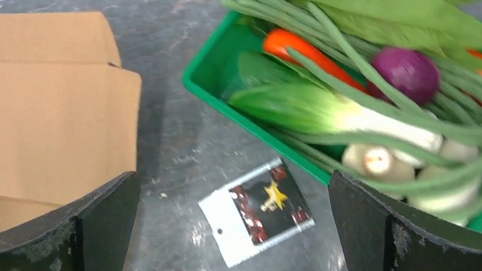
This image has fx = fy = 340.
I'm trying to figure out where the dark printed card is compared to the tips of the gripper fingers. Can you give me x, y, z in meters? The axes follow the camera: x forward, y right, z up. (0.284, 0.042, -0.064)
